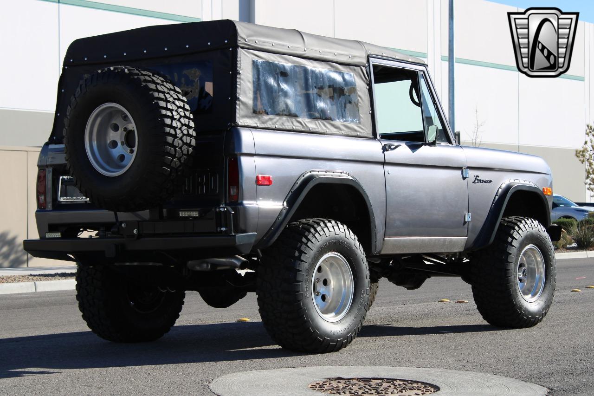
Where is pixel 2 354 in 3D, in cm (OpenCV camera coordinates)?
(-239, 127, 700)

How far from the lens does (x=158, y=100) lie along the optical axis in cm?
599

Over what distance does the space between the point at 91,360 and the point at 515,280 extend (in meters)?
4.01

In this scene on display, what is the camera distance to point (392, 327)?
8.60 m

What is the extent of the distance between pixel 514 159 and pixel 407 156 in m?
1.74

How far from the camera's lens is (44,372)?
239 inches

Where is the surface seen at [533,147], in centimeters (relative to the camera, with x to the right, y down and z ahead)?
(1071, -229, 3909)

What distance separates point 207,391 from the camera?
206 inches

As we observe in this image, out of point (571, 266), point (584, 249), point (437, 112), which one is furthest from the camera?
point (584, 249)

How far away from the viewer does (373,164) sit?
7184 millimetres

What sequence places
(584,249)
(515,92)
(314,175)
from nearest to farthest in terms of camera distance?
1. (314,175)
2. (584,249)
3. (515,92)

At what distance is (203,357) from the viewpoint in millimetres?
6613

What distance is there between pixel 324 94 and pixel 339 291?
1609 mm

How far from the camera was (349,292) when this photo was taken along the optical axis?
6855 millimetres

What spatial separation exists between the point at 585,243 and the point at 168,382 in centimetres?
2036

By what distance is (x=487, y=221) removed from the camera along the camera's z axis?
833cm

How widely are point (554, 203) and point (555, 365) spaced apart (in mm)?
25340

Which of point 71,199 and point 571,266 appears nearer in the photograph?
point 71,199

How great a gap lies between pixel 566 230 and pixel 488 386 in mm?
20666

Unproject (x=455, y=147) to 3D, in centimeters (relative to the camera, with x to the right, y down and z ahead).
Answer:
(150, -47, 816)

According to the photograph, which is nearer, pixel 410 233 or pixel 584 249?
pixel 410 233

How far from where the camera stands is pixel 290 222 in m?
6.74

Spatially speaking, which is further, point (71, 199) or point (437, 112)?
point (437, 112)
